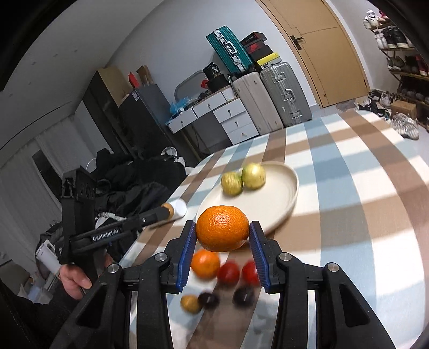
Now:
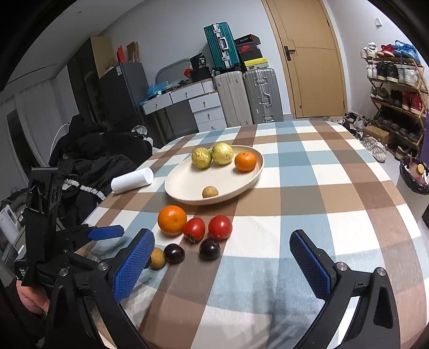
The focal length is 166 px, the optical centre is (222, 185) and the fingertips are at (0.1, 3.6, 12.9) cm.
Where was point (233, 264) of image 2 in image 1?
[268, 311]
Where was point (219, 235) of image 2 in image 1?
[252, 283]
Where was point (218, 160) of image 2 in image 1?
[251, 183]
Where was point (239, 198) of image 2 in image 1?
[275, 232]
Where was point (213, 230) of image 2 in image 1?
[247, 277]
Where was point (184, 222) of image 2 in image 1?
[217, 267]
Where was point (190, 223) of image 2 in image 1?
[223, 270]
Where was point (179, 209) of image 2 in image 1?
[210, 254]
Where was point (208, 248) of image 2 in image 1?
[241, 298]
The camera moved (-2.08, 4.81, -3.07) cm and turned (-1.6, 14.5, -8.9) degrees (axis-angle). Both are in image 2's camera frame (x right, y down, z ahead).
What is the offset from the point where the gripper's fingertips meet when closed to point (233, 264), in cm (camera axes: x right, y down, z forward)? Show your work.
Match in image 1: (268, 311)
Lens distortion: too large to triangulate
Estimated depth: about 18.7 cm
Right of the camera: about 1.3 cm
Down from the camera: about 9.6 cm
Offset = (right, down, depth) - fingertips = (1.3, 9.6, 18.7) - (0.1, 3.6, 12.9) = (1.2, 6.0, 5.8) cm
If I closed now, would that point be between the fingertips? no
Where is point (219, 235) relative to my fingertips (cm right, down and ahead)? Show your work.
Match in image 1: (252, 283)
Lens distortion: too large to triangulate
Estimated depth: about 20.9 cm
Right of the camera: about -0.4 cm
Down from the camera: about 6.5 cm
Offset = (right, down, depth) - fingertips = (-0.4, 6.5, 20.9) - (0.1, 3.6, 12.9) = (-0.5, 2.9, 8.0) cm
If I closed now, would that point be between the fingertips? no
